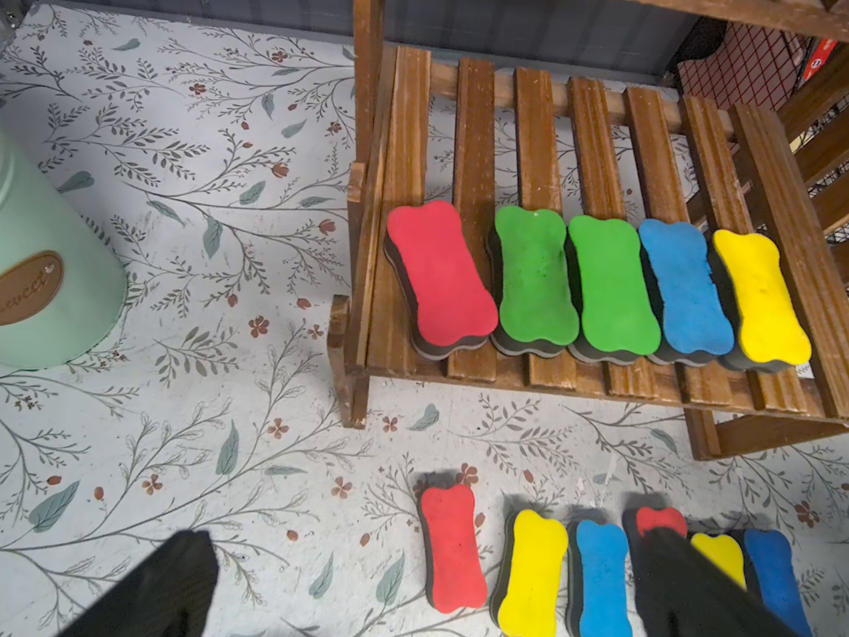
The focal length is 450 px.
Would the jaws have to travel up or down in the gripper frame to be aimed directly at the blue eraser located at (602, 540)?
Down.
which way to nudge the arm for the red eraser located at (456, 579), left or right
Right.
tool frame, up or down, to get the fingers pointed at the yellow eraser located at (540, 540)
Down.
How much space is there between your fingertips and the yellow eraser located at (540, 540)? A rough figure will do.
251 mm.
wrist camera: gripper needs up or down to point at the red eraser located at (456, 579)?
Down.
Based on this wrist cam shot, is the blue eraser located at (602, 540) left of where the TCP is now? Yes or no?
No.
